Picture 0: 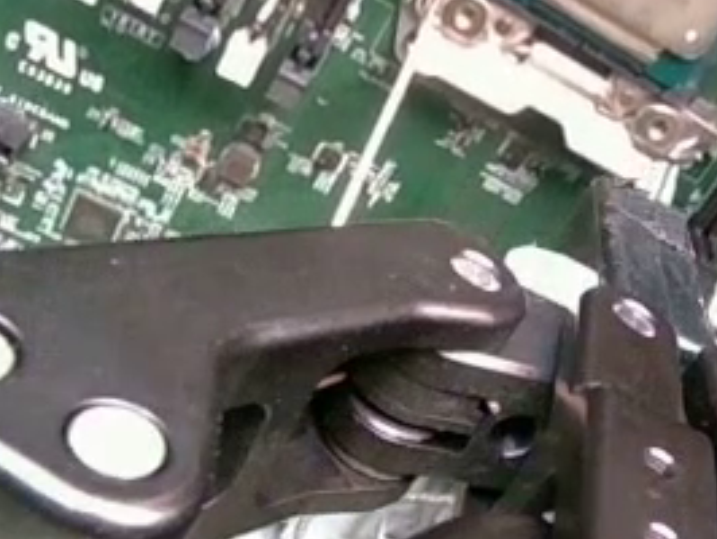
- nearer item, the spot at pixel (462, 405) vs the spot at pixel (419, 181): spot at pixel (462, 405)
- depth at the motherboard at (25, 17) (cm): 23
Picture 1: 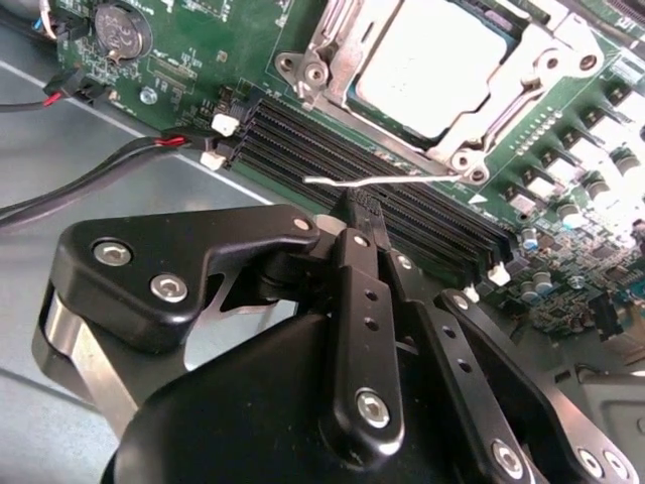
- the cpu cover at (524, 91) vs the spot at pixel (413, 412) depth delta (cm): 7
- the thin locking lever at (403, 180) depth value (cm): 18
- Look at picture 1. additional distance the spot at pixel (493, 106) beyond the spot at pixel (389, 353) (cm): 7
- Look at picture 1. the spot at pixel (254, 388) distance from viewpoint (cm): 7
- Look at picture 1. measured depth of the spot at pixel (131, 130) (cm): 19
